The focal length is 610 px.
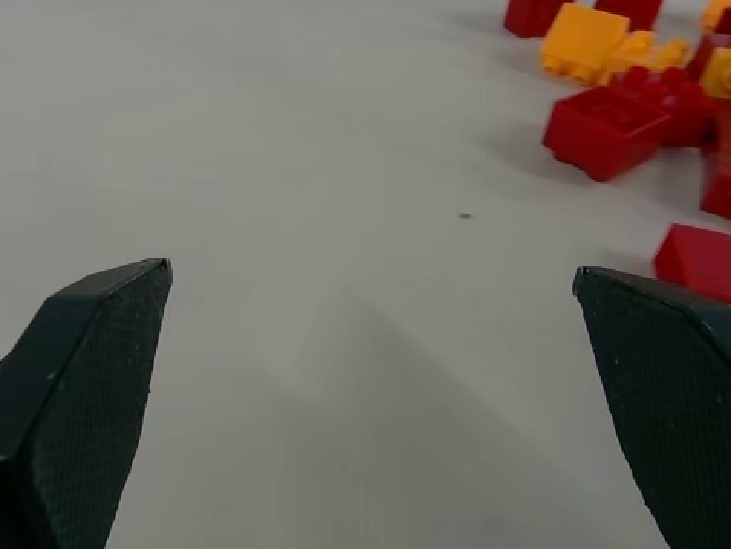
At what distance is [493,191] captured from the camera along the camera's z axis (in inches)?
8.72

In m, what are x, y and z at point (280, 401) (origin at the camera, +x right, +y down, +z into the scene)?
(-0.020, 0.029, 0.141)

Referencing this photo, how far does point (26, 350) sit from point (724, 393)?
7.7 cm

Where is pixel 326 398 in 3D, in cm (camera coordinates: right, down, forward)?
(-0.9, 2.9, 14.4)

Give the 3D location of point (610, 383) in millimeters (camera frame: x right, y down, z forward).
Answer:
(37, 16, 94)

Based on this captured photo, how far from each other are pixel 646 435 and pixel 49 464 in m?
0.074

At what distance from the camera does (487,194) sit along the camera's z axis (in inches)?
8.64

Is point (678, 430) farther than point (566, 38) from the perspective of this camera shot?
No

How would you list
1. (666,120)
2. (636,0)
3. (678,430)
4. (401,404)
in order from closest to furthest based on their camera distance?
(678,430) < (401,404) < (666,120) < (636,0)

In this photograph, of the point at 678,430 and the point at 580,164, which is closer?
the point at 678,430

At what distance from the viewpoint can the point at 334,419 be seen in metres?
0.140

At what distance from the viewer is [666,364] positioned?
79 millimetres

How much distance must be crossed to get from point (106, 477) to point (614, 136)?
0.670 feet

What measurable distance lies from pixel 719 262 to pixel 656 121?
0.244 feet

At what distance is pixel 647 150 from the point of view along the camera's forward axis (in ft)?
0.780

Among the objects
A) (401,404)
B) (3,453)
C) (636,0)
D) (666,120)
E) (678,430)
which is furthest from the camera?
(636,0)

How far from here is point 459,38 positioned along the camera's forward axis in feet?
1.069

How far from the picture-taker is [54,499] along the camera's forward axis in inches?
2.39

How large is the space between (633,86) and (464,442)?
0.173m

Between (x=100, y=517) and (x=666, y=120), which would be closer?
(x=100, y=517)

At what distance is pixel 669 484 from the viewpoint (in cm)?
7.9

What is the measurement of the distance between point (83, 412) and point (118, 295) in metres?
0.017

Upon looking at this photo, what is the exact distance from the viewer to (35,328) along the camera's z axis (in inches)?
2.68
